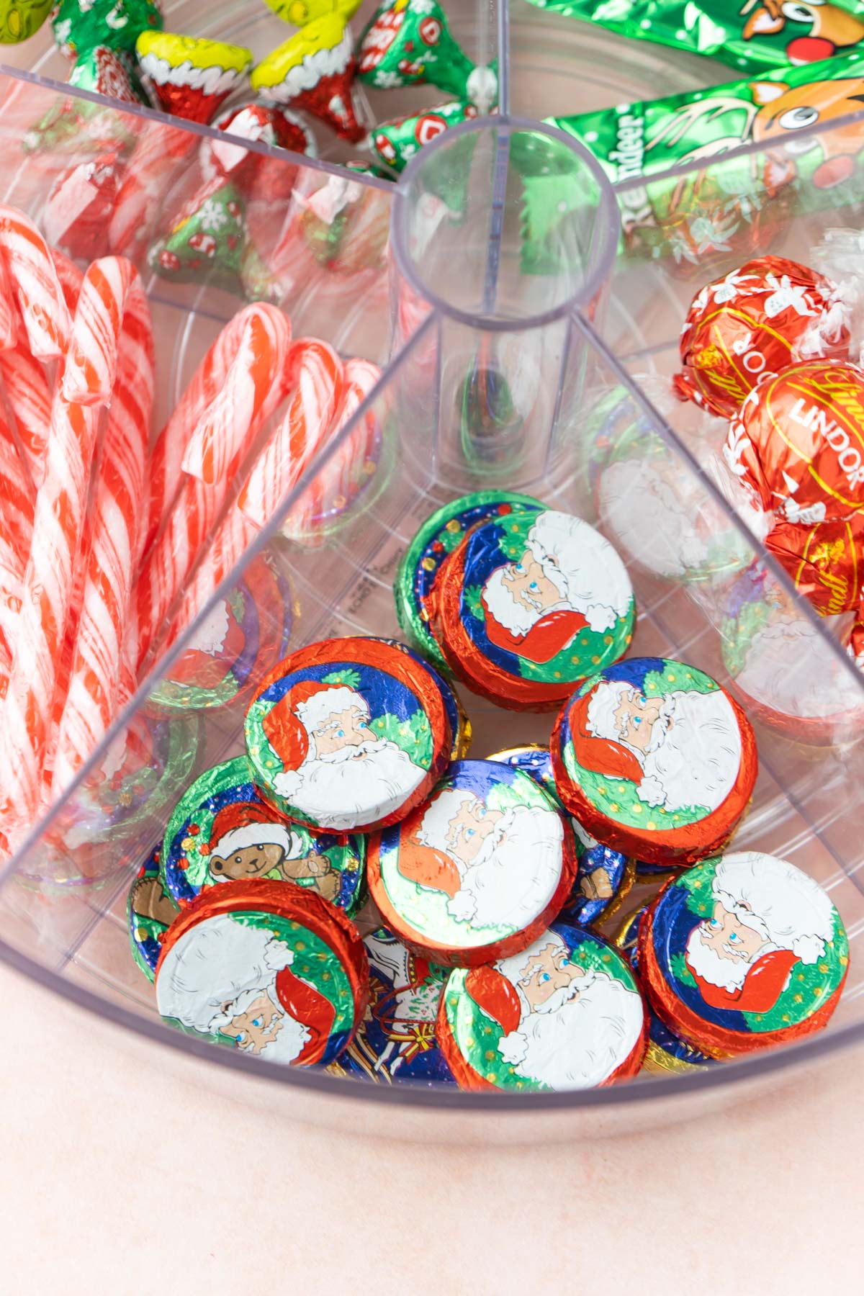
camera depth of the santa face foil wrapper at (x=742, y=955) (inches): 11.9
width (the santa face foil wrapper at (x=742, y=955)) (inches): 1.4
the santa hat foil candy at (x=264, y=972) real width (inches): 1.4
